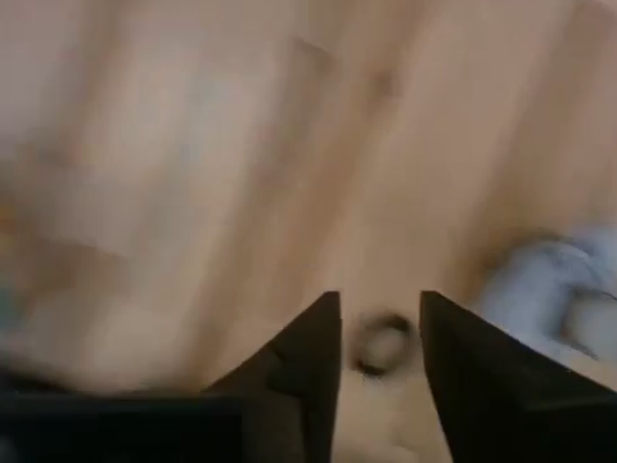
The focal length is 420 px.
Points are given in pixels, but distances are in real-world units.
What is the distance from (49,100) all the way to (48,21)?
0.05m

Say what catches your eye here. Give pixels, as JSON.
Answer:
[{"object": "small black ring", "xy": [381, 346]}]

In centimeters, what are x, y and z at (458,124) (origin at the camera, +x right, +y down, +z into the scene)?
(11.0, -7.9, 29.6)

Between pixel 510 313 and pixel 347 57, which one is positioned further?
pixel 347 57

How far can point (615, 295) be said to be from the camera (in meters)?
0.26

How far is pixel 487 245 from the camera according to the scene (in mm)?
311

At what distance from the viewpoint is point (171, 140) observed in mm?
293

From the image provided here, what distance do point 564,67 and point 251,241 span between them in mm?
264

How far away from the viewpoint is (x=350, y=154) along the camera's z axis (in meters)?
0.30

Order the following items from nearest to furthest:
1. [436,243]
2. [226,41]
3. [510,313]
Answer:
[510,313] < [226,41] < [436,243]

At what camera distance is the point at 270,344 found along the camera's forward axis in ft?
0.25

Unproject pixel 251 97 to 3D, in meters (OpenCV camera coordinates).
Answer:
(-0.038, -0.092, 0.290)

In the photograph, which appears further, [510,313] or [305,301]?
[305,301]

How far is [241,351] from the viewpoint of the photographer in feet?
1.05

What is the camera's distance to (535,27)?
286mm

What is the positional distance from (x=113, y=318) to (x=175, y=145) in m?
0.13

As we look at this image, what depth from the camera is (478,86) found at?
29.2cm

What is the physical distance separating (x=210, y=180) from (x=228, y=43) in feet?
0.30
